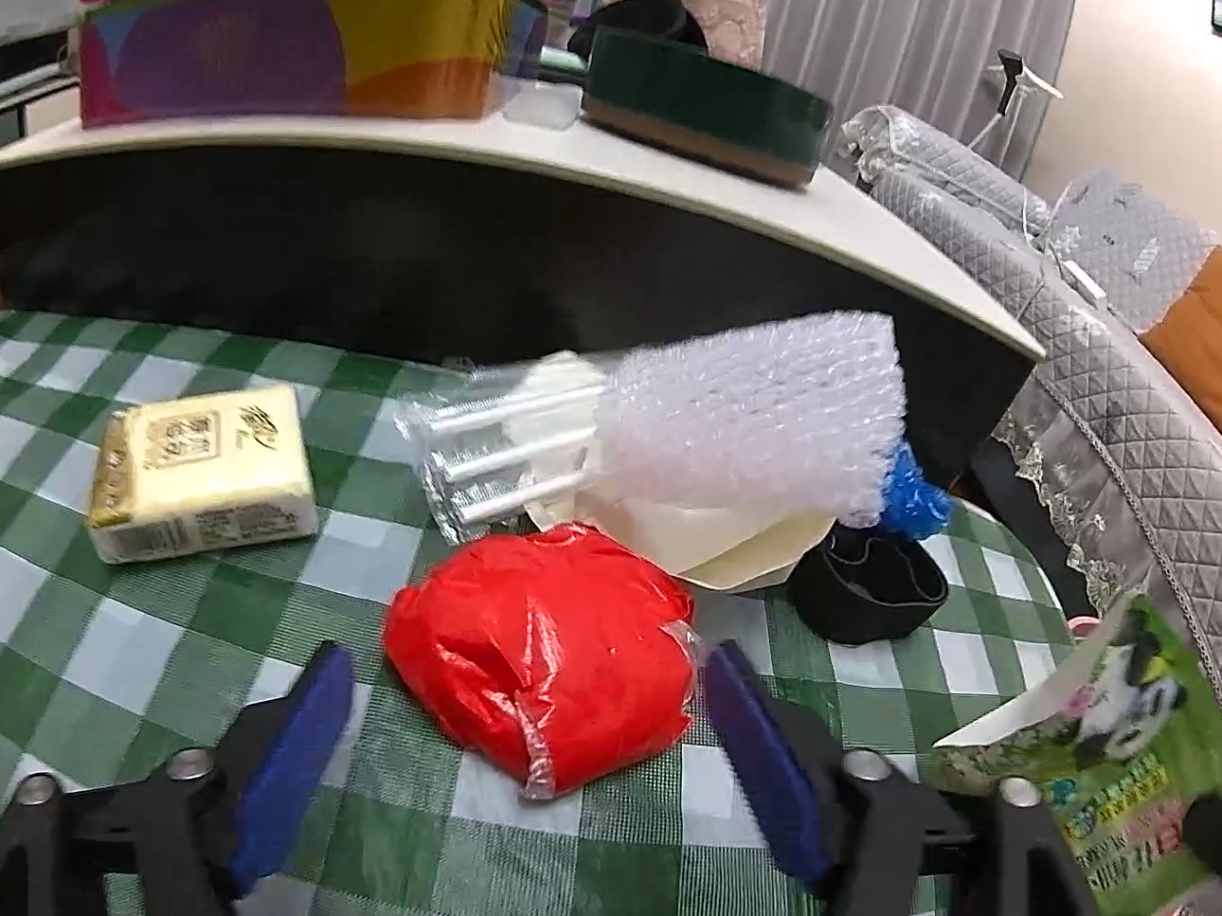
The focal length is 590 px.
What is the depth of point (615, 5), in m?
0.468
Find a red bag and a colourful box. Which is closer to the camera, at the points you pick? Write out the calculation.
Red bag: pixel (543, 650), depth: about 13.2 cm
Colourful box: pixel (306, 26), depth: about 17.3 cm
Depths: 13.2 < 17.3
Answer: red bag
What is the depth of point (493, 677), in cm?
13.1
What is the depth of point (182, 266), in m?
0.222
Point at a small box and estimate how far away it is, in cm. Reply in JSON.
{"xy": [190, 475], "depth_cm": 15.2}
